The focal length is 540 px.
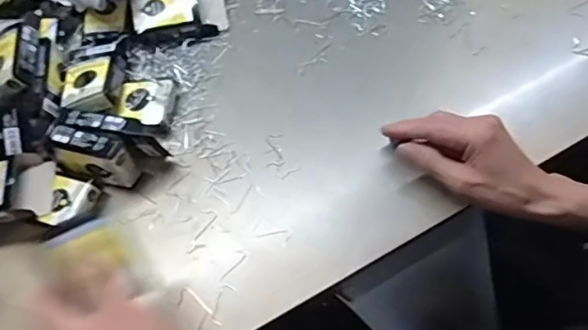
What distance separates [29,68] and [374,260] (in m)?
0.37

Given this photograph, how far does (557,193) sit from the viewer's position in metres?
0.42

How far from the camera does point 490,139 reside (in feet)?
1.37

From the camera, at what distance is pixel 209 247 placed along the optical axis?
1.559ft

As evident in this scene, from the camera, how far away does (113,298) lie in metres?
0.36

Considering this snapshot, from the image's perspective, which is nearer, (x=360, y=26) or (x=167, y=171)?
(x=167, y=171)

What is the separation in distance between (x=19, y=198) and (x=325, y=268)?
11.03 inches

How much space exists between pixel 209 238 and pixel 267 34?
23.8 centimetres

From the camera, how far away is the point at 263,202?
49.5 centimetres

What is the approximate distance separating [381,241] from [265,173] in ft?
0.41

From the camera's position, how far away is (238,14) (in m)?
0.60

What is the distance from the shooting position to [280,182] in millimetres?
505

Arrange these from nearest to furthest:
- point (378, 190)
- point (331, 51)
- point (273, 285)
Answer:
1. point (273, 285)
2. point (378, 190)
3. point (331, 51)

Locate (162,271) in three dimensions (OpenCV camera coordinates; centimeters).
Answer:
(-11.4, 9.2, 47.0)

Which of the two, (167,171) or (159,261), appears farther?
(167,171)

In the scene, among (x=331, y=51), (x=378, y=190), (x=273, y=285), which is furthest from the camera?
(x=331, y=51)

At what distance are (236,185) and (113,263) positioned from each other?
145 millimetres

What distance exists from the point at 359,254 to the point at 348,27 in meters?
0.26

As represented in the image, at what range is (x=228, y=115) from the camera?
544 mm

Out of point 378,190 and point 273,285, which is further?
point 378,190

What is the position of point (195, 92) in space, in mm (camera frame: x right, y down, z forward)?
(-102, -75, 565)

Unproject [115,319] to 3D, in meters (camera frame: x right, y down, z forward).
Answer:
(-0.114, 0.099, 0.347)

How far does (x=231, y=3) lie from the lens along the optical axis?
1.978ft
